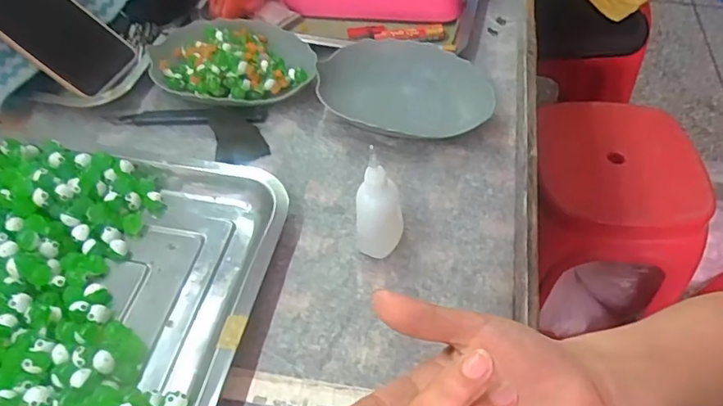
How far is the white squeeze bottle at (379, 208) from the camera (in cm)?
39.7
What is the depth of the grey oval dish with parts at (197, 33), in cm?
54.7
